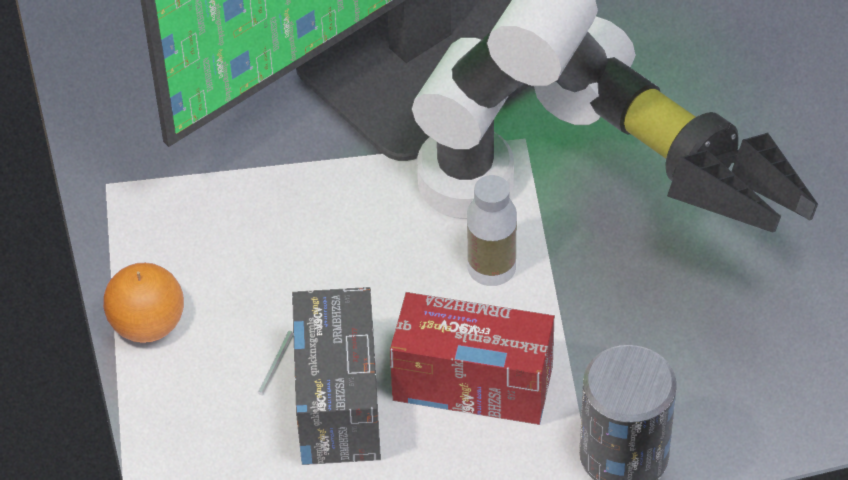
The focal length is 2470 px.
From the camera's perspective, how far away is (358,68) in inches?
90.43

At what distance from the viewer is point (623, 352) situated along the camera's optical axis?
6.461 ft

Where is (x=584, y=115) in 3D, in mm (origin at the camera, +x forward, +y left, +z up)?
(2167, -141, 109)

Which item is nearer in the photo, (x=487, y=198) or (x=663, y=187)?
(x=487, y=198)

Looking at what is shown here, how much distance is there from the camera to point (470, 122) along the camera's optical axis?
2091 mm

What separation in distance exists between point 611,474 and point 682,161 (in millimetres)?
266

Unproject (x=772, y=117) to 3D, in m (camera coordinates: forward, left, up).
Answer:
(2.265, -0.320, 0.112)

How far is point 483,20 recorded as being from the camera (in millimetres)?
2331

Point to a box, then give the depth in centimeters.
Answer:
(472, 358), 201.1 centimeters

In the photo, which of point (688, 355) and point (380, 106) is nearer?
point (688, 355)

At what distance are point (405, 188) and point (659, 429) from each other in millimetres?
387

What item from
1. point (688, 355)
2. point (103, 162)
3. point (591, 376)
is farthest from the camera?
point (103, 162)

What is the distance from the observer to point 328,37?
2172 millimetres

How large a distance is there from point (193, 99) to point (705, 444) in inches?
20.47

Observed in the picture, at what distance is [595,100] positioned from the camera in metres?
2.14

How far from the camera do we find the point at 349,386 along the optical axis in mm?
1994

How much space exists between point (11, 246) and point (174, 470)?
1152mm

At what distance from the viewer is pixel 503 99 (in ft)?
6.87
